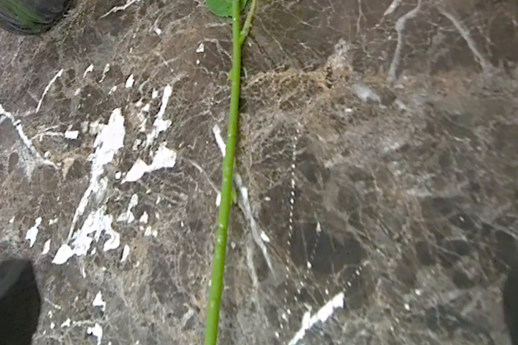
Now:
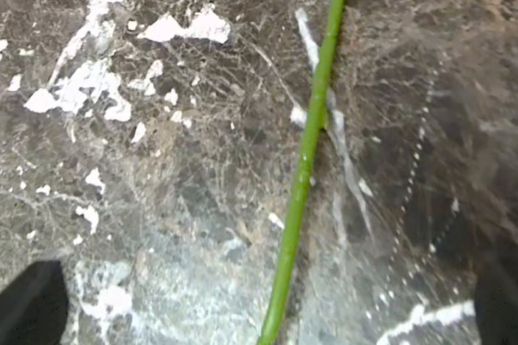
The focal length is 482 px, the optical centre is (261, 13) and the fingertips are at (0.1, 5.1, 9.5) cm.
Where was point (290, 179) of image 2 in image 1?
[218, 248]
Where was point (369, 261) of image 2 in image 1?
[273, 291]
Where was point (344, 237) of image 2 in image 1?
[255, 280]
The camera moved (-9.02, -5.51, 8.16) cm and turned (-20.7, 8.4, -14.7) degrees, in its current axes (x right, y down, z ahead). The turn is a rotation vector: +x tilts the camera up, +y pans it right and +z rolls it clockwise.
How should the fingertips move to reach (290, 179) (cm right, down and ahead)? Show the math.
Same point in image 1: (218, 248)
Lens distortion: small
Corrected for the turn = (218, 248) rotated by (20.7, -8.4, 14.7) degrees = (119, 37)
Parallax in x = 119 - 290 = -171 px
Pixels from centre = 119 - 261 = -142 px
Depth = (focal length * move right - pixels from centre * move ahead) / parallax = (482 * (-9.02) - (-142) * 8.16) / (-171) = (-4347.64 - (-1158.72)) / (-171) = -3188.92 / (-171) = 18.6 cm
Right of the camera ≈ 1.1 cm
Down from the camera ≈ 6.0 cm
From the fingertips = (right, down, depth) - fingertips = (1.1, 6.0, 18.6) - (0.1, 5.1, 9.5) = (1.0, 0.9, 9.1) cm
Between the fingers? no
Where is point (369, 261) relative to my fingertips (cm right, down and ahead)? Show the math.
Same point in image 1: (273, 291)
Lens distortion: small
Corrected for the turn = (273, 291) rotated by (20.7, -8.4, 14.7) degrees = (162, 82)
Parallax in x = 162 - 369 = -207 px
Pixels from centre = 162 - 261 = -99 px
Depth = (focal length * move right - pixels from centre * move ahead) / parallax = (482 * (-9.02) - (-99) * 8.16) / (-207) = (-4347.64 - (-807.84)) / (-207) = -3539.8 / (-207) = 17.1 cm
Right of the camera ≈ 3.9 cm
Down from the camera ≈ 8.2 cm
From the fingertips = (right, down, depth) - fingertips = (3.9, 8.2, 17.1) - (0.1, 5.1, 9.5) = (3.8, 3.1, 7.6) cm
Between the fingers? no
